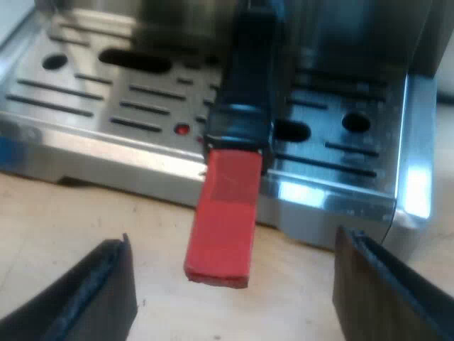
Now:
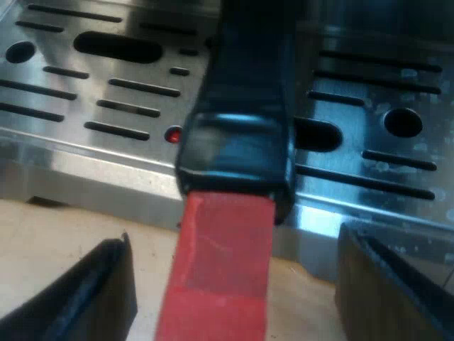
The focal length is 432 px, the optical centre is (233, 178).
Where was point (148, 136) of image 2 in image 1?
[161, 129]
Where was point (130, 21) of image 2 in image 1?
[145, 40]
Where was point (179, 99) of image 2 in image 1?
[185, 102]
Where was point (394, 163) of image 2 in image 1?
[348, 151]
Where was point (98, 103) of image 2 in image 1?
[120, 103]
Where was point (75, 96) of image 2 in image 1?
[101, 97]
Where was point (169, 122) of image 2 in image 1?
[177, 119]
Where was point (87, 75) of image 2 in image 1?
[111, 81]
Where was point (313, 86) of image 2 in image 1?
[291, 94]
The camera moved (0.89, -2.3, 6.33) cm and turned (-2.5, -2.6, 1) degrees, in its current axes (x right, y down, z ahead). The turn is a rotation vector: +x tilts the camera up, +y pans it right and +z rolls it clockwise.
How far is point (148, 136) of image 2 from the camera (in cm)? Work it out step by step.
Match in image 1: (161, 129)
Lens distortion: small
Without the rotation = (161, 129) rotated by (2.5, 2.6, -1) degrees = (180, 111)
Shift in x = 180 − 148 = 32 px
Pixels from centre = 180 − 233 = -53 px
Depth = (focal length × move right − pixels from centre × move ahead) ÷ shift = (432 × 0.89 − (-53) × 6.33) ÷ 32 = (384.48 − (-335.49)) ÷ 32 = 719.97 ÷ 32 = 22.5 cm
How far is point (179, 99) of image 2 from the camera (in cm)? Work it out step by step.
Match in image 1: (185, 102)
Lens distortion: small
Without the rotation = (185, 102) rotated by (2.5, 2.6, -1) degrees = (203, 83)
Shift in x = 203 − 179 = 24 px
Pixels from centre = 203 − 233 = -30 px
Depth = (focal length × move right − pixels from centre × move ahead) ÷ shift = (432 × 0.89 − (-30) × 6.33) ÷ 24 = (384.48 − (-189.9)) ÷ 24 = 574.38 ÷ 24 = 23.9 cm
